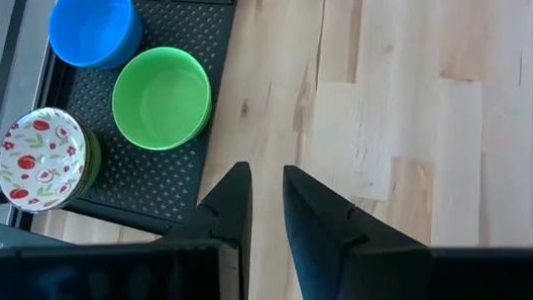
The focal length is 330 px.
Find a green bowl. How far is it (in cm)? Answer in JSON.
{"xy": [162, 97], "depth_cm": 41.8}
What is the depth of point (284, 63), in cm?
40.2
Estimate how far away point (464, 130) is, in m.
0.346
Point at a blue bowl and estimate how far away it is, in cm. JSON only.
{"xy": [95, 22], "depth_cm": 45.6}
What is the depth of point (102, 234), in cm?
41.8
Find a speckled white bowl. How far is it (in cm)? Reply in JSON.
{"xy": [41, 159], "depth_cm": 41.6}
